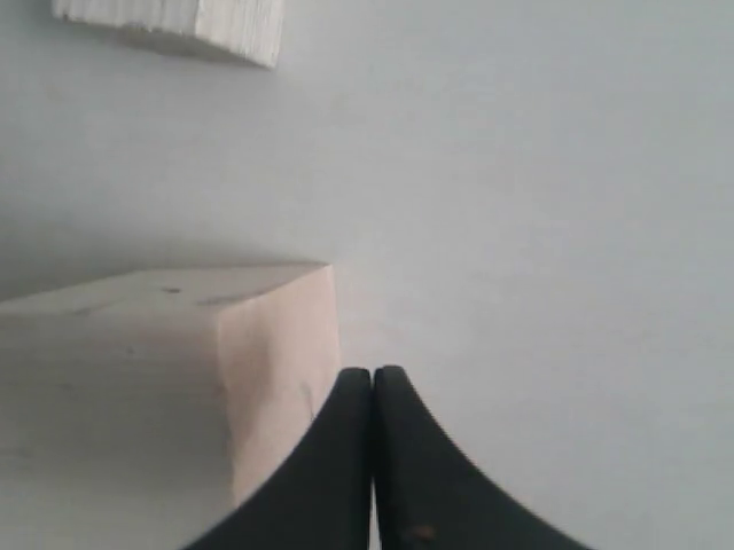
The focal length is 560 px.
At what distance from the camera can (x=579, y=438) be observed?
0.187 m

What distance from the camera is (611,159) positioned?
0.174 m

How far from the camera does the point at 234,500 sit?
0.409 feet

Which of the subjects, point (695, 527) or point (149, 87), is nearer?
point (695, 527)

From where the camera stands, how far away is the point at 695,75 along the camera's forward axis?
0.543 feet

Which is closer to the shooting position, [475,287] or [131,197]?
[475,287]

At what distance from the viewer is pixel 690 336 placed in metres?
0.174

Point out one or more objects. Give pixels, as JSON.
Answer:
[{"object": "large wooden cube", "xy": [172, 378]}]

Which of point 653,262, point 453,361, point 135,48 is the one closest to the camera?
point 653,262

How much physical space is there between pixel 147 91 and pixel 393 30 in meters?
0.098

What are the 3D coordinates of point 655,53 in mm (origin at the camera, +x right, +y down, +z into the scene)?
(85, -59, 168)

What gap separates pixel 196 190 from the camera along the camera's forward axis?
21.8 centimetres

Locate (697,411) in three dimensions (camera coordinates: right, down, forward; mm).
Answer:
(102, 49, 176)

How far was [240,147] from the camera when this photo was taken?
210 millimetres

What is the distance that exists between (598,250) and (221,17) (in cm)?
13.4

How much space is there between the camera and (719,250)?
169 millimetres

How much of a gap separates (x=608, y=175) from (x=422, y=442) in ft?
0.403

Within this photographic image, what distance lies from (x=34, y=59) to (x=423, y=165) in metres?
0.167
